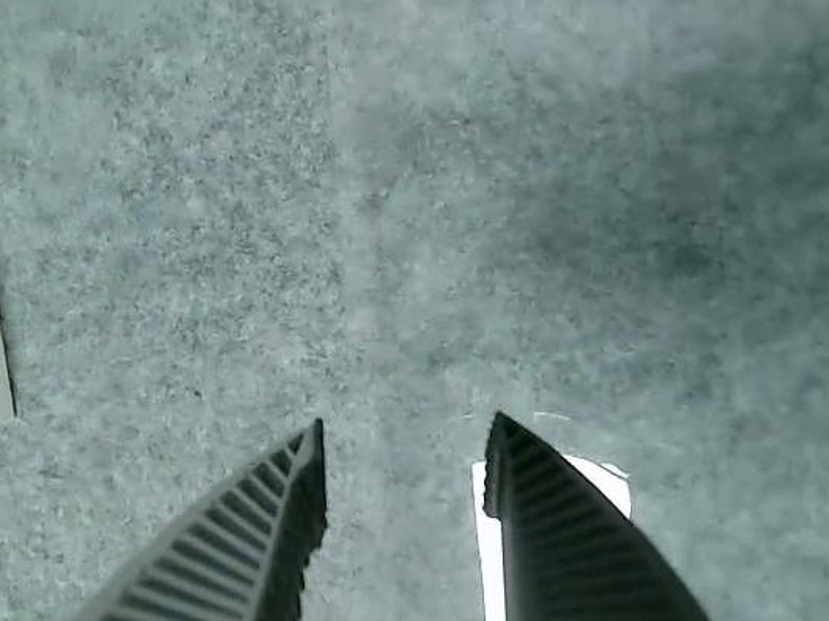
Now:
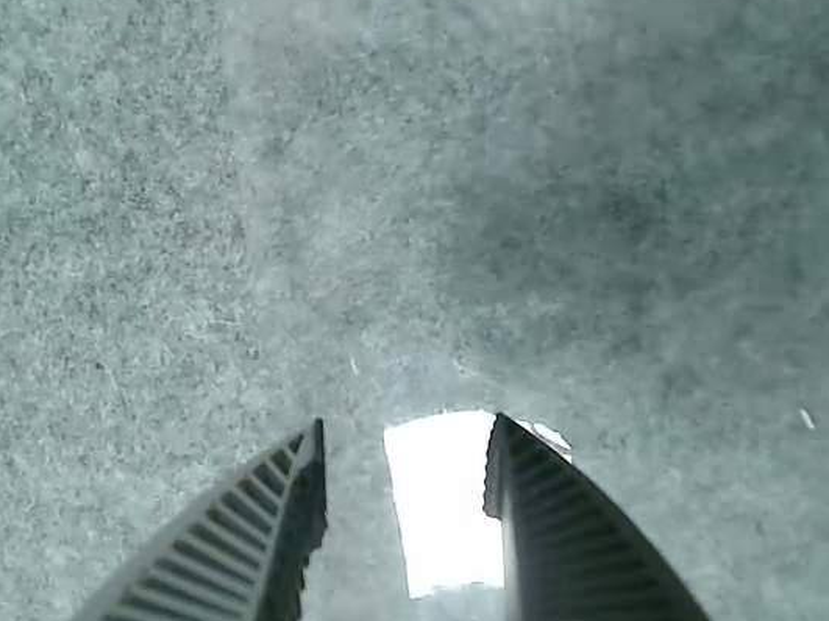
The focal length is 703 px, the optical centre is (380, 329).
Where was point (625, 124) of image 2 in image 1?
[700, 188]
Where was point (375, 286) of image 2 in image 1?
[460, 330]
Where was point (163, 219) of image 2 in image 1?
[264, 262]
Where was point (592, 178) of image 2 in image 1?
[668, 237]
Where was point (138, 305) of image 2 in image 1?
[237, 339]
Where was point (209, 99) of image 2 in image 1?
[314, 157]
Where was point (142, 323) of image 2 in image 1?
[240, 356]
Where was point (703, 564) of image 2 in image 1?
[770, 604]
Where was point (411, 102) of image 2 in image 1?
[499, 164]
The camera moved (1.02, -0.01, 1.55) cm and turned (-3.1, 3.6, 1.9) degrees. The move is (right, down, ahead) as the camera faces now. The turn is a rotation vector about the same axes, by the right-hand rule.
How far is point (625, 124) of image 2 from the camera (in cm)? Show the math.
Match in image 1: (700, 188)
Lens distortion: small
Corrected for the turn = (700, 188) rotated by (3.1, -3.6, -1.9) degrees = (646, 142)
Disparity in x = 646 - 625 = 21 px
Pixels from centre = 646 - 380 = 266 px
Depth = (focal length * move right - pixels from centre * move ahead) / disparity = (703 * 1.02 - 266 * 1.55) / 21 = (717.06 - 412.3) / 21 = 304.76 / 21 = 14.5 cm
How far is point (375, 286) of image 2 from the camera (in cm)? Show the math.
Match in image 1: (460, 330)
Lens distortion: small
Corrected for the turn = (460, 330) rotated by (3.1, -3.6, -1.9) degrees = (415, 290)
Disparity in x = 415 - 375 = 40 px
Pixels from centre = 415 - 380 = 35 px
Depth = (focal length * move right - pixels from centre * move ahead) / disparity = (703 * 1.02 - 35 * 1.55) / 40 = (717.06 - 54.25) / 40 = 662.81 / 40 = 16.6 cm
